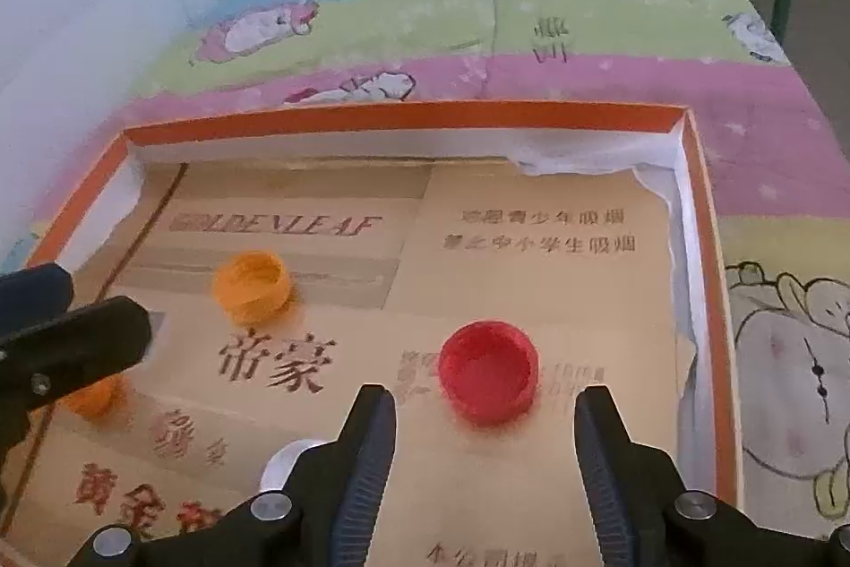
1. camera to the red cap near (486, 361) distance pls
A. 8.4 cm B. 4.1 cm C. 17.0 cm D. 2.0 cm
C
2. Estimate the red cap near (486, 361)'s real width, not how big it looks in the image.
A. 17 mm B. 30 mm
B
